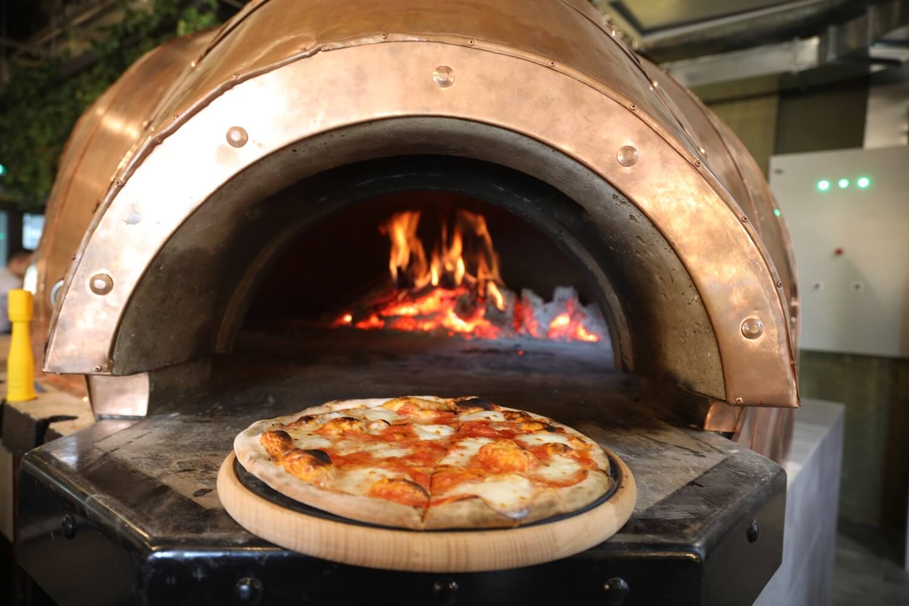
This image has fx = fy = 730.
Before I go further, how long is the whole pizza? Use centimeters. Answer: 32.1 cm
How much does the yellow pepper grinder measure along its longest side? Use centimeters. Answer: 16.8 cm
Tell me: the yellow pepper grinder or the whole pizza, which is nearer the camera? Answer: The whole pizza
